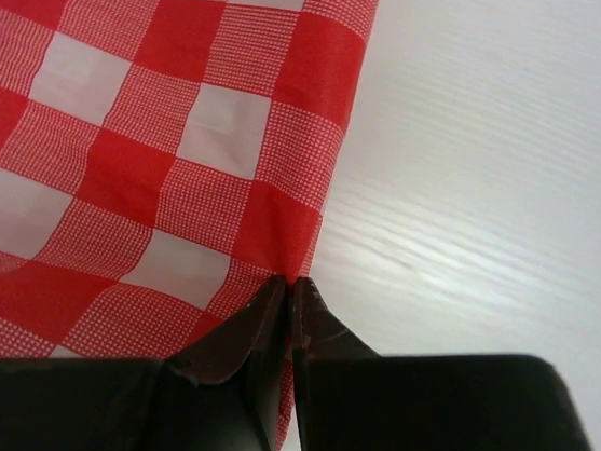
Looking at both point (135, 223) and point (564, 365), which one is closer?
point (135, 223)

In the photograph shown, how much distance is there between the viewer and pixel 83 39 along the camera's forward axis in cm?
15.0

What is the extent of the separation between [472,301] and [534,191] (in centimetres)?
5.7

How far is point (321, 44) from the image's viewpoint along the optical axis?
131 mm

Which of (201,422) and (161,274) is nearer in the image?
(201,422)

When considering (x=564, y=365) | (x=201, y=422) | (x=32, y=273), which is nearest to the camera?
(x=201, y=422)

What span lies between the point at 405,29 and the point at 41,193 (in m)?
0.159

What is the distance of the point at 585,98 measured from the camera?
0.188 m

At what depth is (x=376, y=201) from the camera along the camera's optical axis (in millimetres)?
179

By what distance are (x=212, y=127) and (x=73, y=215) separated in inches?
2.13

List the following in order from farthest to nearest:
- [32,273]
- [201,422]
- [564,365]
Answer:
[564,365] > [32,273] > [201,422]

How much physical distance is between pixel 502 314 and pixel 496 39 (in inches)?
4.83

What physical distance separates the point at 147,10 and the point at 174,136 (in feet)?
0.154

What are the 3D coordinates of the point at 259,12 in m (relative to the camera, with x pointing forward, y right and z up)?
(0.138, -0.013, 0.069)

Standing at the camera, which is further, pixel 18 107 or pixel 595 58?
pixel 595 58

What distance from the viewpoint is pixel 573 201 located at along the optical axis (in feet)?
0.604

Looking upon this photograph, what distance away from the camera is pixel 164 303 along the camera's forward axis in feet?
0.421

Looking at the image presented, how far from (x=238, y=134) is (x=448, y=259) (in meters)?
0.102

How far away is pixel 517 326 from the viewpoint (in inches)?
6.92

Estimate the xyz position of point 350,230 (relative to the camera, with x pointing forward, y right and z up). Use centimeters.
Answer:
(17.7, 2.1, -0.2)

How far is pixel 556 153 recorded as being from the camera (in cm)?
18.6

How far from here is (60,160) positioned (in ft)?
0.472

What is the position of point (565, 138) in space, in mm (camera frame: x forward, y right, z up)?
(187, 120, 39)
